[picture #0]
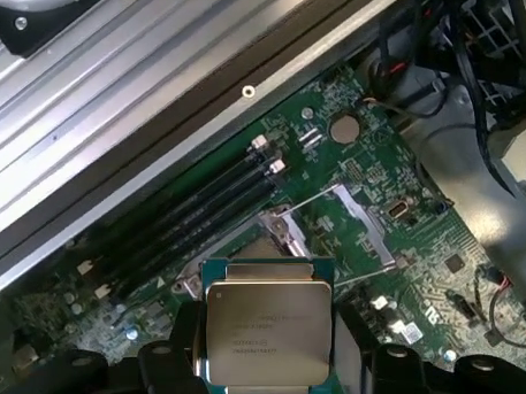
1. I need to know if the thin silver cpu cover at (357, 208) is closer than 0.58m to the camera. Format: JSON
{"value": true}
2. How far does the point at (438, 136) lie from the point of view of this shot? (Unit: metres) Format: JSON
{"value_m": 0.337}
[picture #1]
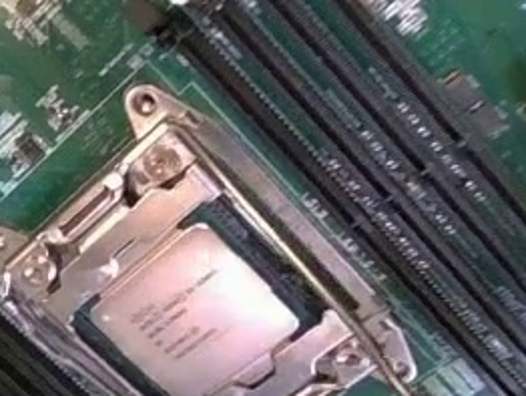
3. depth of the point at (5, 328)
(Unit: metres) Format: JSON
{"value_m": 0.209}
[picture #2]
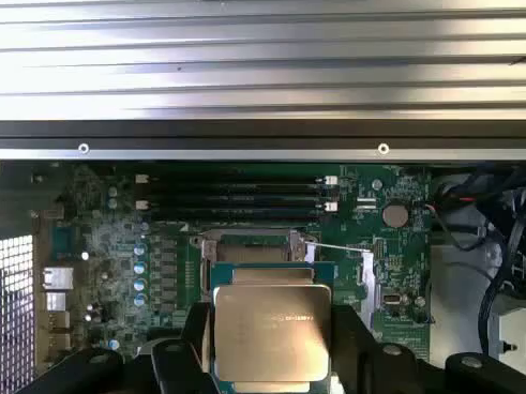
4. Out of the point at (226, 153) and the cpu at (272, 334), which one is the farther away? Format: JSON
{"value": "point at (226, 153)"}
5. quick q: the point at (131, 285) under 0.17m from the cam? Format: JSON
{"value": false}
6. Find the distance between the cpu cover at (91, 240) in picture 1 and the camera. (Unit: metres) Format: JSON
{"value_m": 0.194}
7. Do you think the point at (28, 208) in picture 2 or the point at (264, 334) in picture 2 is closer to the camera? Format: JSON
{"value": "point at (264, 334) in picture 2"}
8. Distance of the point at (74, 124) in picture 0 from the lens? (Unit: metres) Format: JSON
{"value_m": 0.339}
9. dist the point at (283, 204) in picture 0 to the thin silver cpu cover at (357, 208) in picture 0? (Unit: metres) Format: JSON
{"value_m": 0.051}
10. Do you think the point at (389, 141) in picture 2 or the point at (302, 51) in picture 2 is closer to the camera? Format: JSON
{"value": "point at (389, 141) in picture 2"}
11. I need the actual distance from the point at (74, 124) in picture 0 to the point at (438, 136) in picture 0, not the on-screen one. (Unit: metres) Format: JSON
{"value_m": 0.272}
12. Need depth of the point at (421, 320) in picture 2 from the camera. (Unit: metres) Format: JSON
{"value_m": 0.341}
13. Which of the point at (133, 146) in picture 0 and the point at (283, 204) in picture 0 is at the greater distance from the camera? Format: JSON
{"value": "point at (283, 204) in picture 0"}
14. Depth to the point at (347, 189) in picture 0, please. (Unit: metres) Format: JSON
{"value_m": 0.321}
